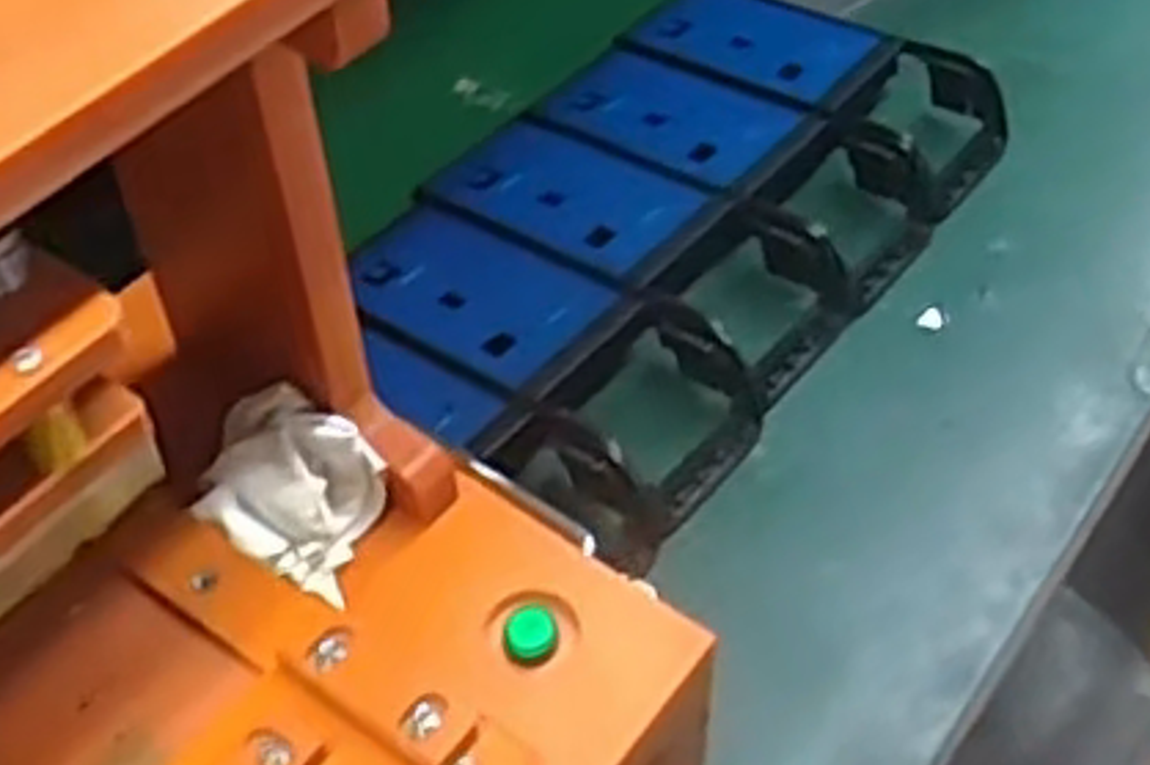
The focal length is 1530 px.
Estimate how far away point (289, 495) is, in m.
0.470
